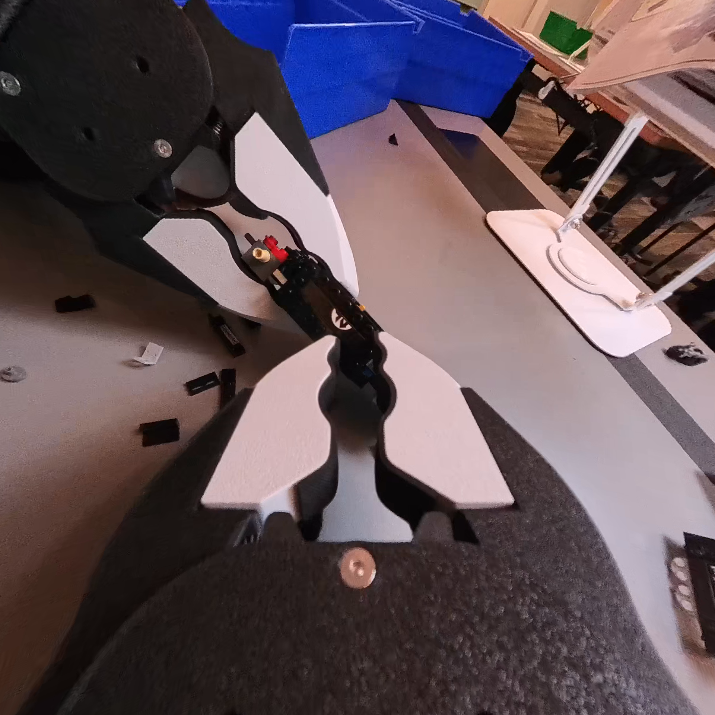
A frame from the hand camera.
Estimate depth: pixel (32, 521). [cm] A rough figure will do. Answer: 13 cm
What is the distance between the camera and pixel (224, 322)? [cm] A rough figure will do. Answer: 20 cm
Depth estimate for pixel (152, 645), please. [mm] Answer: 42 mm
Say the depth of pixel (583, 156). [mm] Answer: 1858 mm
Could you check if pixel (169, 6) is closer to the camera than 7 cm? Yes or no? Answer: no
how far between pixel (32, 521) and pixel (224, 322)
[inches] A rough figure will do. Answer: 5 in
